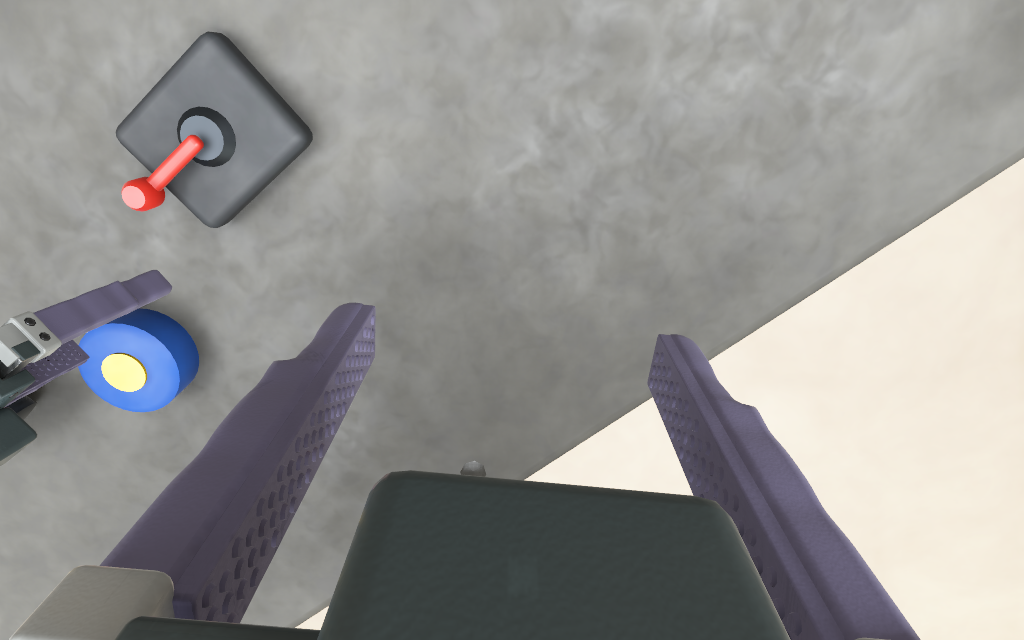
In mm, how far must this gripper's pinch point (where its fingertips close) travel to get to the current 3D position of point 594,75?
422

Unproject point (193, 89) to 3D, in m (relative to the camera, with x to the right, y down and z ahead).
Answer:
(-0.277, -0.200, 0.499)

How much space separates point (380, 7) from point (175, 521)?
0.516m

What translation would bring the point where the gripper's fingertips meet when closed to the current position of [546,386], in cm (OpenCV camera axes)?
(3.8, 6.7, 47.5)

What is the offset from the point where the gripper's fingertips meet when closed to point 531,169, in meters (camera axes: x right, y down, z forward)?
(0.018, -0.151, 0.381)

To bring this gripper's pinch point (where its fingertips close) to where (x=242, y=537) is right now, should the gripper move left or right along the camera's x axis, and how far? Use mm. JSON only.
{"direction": "left", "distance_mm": 40}

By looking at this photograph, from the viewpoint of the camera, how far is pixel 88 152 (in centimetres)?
54.8

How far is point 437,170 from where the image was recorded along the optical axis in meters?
0.551

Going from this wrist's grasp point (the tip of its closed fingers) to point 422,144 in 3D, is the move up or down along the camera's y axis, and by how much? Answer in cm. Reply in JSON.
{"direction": "up", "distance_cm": 17.3}

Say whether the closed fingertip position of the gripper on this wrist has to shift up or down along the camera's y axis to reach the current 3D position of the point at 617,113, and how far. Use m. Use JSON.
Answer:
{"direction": "up", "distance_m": 0.197}

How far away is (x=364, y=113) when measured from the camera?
53.2 centimetres

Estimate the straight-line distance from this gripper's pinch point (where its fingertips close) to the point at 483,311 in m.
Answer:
0.441

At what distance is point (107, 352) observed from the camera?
1.910 feet

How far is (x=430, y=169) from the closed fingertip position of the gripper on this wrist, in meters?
0.419

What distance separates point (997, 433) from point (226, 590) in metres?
2.088

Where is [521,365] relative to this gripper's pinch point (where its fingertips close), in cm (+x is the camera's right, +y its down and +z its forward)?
(1.0, 4.3, 46.5)

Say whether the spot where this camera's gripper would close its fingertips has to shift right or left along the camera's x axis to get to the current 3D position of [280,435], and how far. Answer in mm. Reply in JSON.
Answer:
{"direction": "left", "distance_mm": 43}

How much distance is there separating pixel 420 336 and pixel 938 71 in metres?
0.546

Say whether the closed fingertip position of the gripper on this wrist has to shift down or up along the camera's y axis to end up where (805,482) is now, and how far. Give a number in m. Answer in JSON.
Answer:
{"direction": "down", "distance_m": 0.023}

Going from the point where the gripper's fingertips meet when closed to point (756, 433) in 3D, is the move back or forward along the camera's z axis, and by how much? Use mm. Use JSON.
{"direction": "back", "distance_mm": 48}
